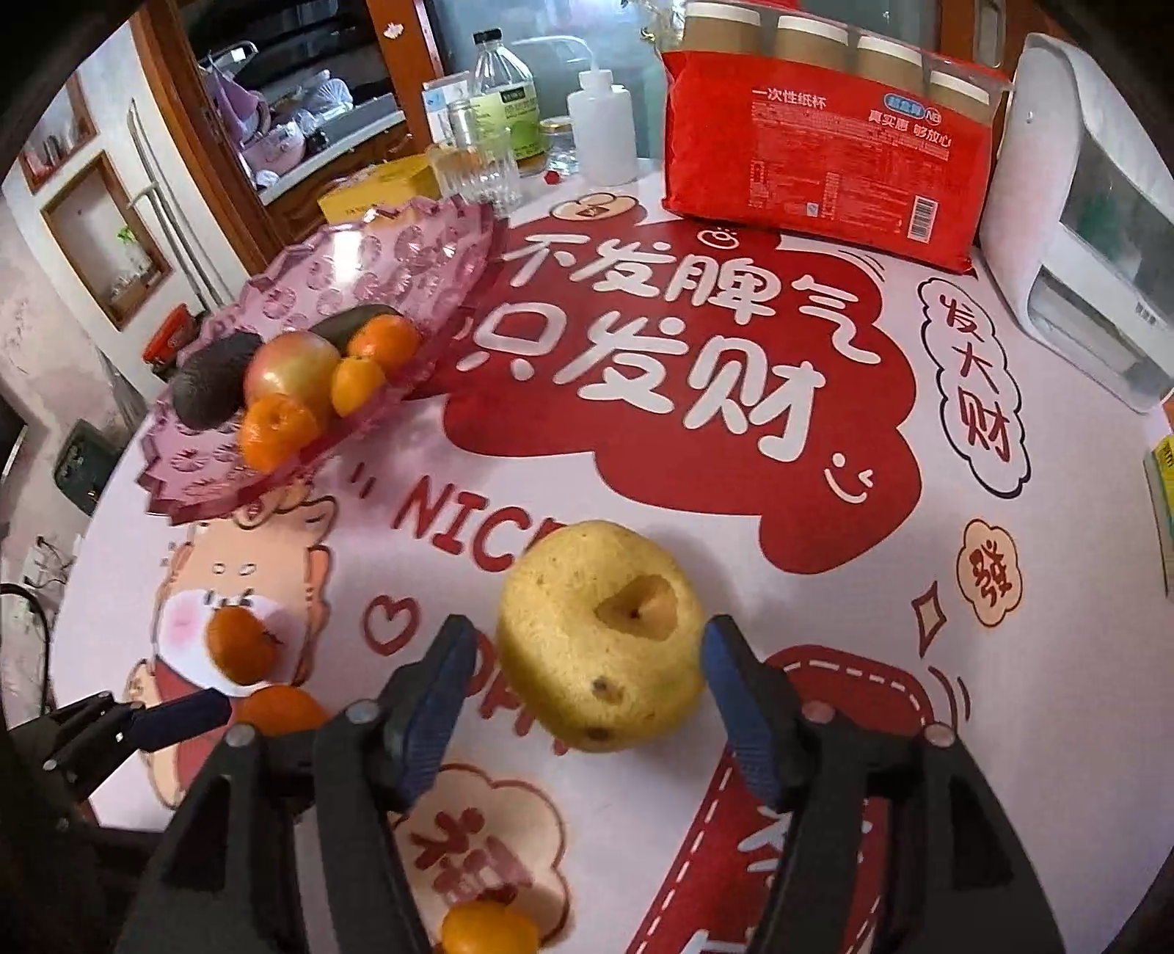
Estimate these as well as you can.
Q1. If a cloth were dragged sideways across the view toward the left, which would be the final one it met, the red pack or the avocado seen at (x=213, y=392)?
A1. the avocado

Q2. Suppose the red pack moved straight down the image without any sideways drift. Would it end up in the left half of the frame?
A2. no

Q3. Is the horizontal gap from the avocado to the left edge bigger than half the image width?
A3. no

